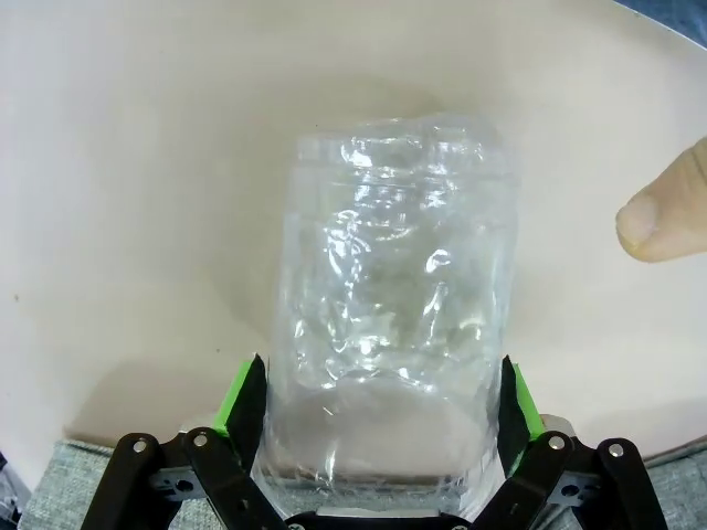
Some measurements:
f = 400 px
The 3D distance between point (581, 403) and point (533, 42) comes to 0.180 m.
The vector from point (336, 30) to point (555, 176) has a length of 0.092 m.
Depth-wise, of point (336, 30) and point (35, 367), the nearer is point (336, 30).
Of the pair point (581, 403) and point (555, 176), the one farther out is point (581, 403).
Comparing point (119, 399) with point (533, 42), the object at greater depth is point (119, 399).
In camera coordinates, point (75, 189) has a depth of 0.130 m.
